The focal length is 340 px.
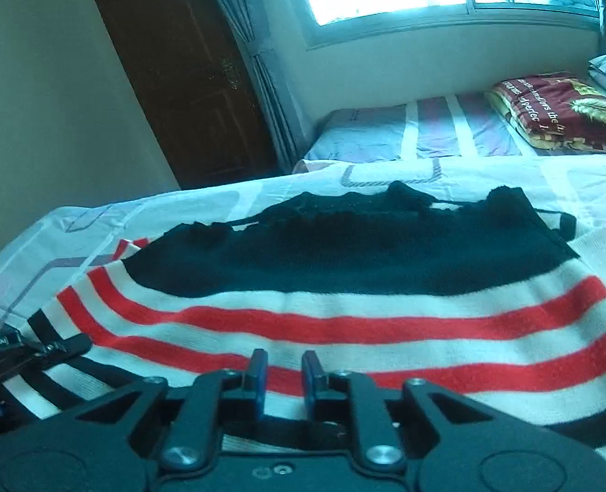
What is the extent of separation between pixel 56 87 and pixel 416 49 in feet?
6.619

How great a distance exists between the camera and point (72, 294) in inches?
10.42

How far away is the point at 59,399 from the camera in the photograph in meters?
0.175

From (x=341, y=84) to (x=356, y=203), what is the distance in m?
1.580

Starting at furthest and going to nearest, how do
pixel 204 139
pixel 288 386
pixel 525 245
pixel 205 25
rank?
pixel 204 139
pixel 205 25
pixel 525 245
pixel 288 386

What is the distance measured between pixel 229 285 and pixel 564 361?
0.223 metres

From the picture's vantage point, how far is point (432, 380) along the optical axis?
14.3 cm

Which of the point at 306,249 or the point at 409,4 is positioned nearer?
the point at 306,249

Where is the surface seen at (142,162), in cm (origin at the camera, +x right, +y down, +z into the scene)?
(-108.4, -59.4, 213.5)

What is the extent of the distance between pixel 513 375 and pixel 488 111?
1.455 metres

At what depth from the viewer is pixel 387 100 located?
1.629 m

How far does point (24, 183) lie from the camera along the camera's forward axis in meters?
1.395

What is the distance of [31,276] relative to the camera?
0.468 meters

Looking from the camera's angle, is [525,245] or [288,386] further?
[525,245]

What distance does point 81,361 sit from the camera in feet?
0.683

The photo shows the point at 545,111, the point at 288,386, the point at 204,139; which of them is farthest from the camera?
the point at 204,139

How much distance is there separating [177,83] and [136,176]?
0.685 meters

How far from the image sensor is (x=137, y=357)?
204mm

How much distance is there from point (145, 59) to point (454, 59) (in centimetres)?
181.7

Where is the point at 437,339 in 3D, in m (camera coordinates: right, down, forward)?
(0.070, 0.047, 0.162)

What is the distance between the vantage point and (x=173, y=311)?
0.804 feet

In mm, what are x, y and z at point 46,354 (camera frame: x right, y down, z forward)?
(-197, 79, 201)

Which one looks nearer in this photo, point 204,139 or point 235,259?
point 235,259
